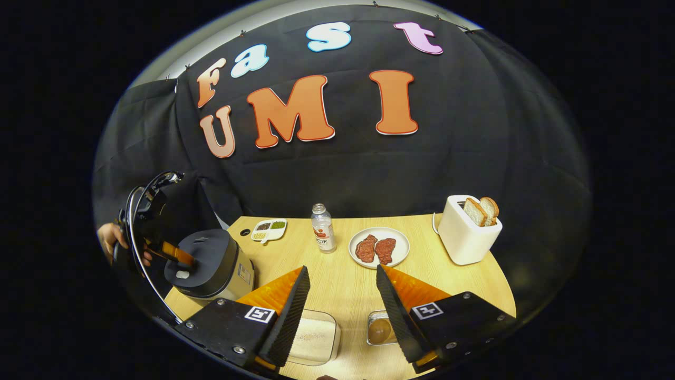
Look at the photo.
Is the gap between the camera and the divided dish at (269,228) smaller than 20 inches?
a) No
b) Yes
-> a
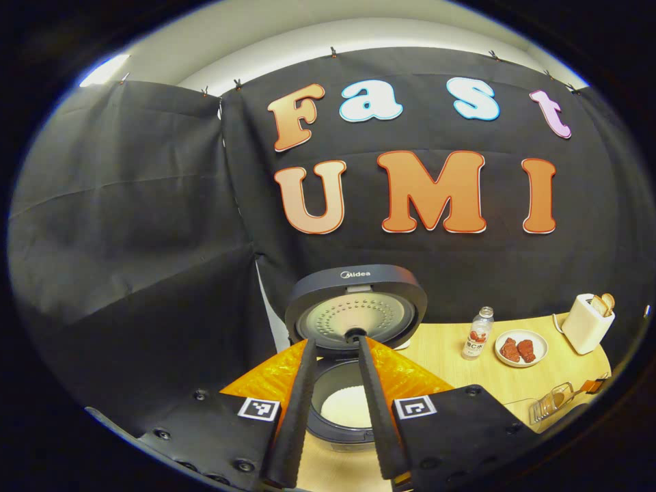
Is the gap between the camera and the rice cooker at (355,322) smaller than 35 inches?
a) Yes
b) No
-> a
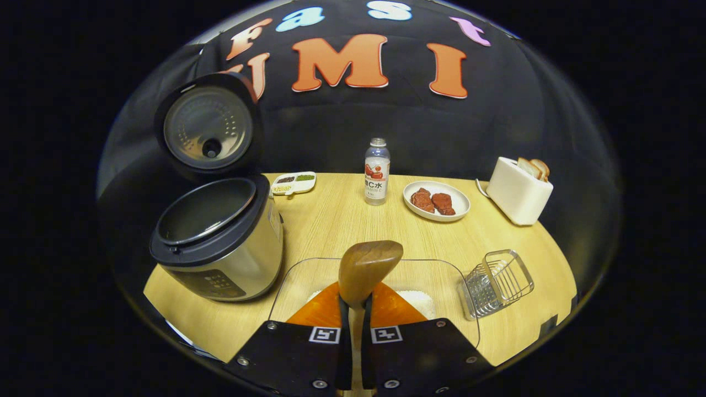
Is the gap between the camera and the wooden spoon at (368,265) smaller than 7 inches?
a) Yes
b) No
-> a
